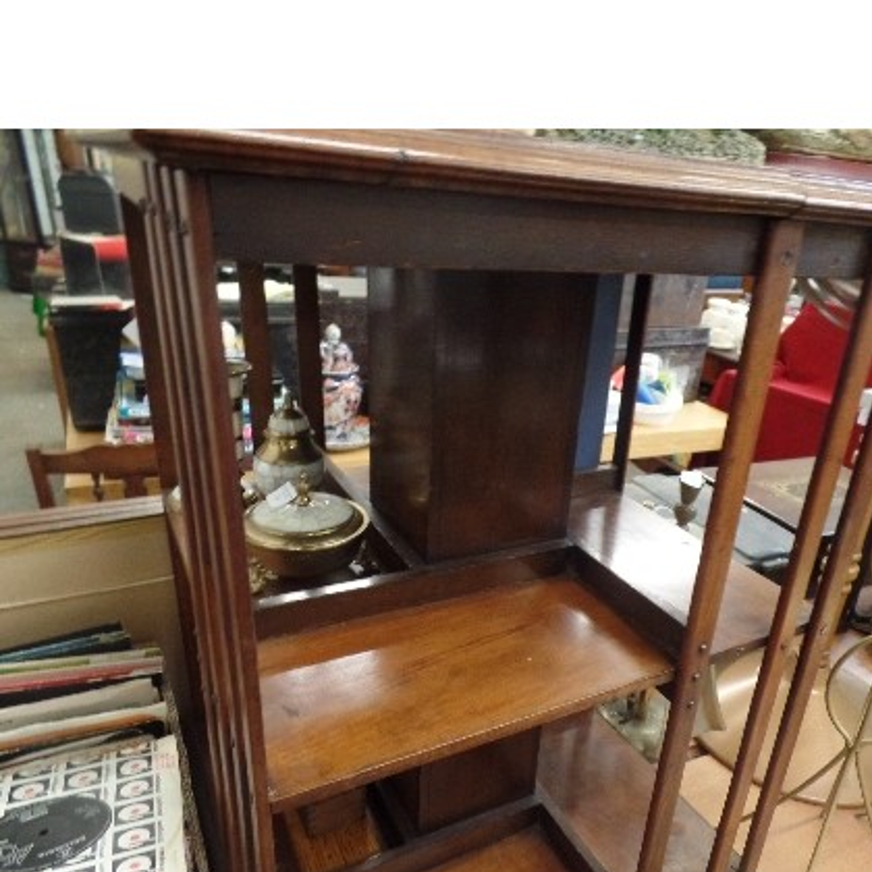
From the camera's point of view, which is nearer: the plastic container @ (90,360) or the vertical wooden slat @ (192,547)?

The vertical wooden slat, I think.

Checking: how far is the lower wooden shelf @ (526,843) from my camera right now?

Looks like 959 millimetres.

